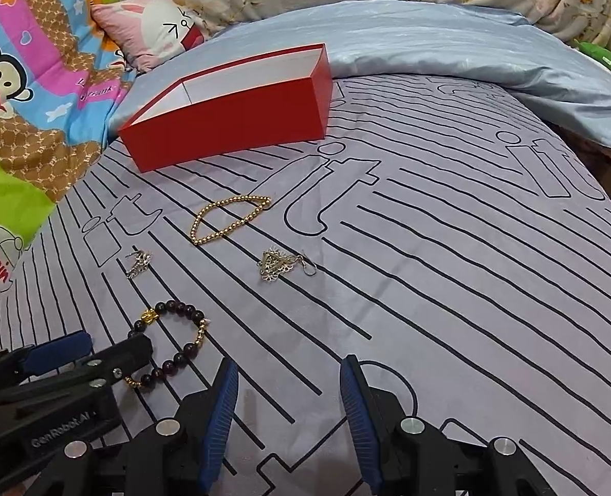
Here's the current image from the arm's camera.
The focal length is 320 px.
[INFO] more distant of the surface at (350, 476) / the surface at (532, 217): The surface at (532, 217).
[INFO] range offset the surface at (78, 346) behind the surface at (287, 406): 0.034 m.
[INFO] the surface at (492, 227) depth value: 0.181 m.
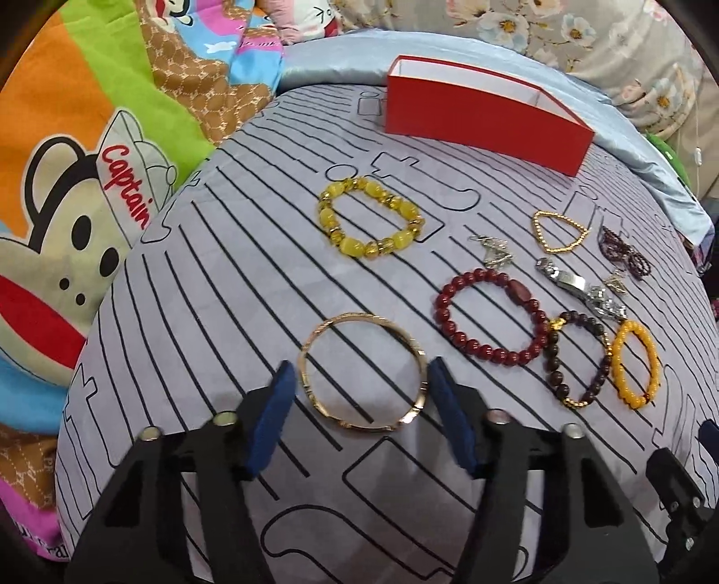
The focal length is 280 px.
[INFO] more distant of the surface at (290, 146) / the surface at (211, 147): The surface at (211, 147).
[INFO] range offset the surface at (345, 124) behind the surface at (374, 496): 0.169 m.
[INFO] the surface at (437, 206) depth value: 0.183 m.
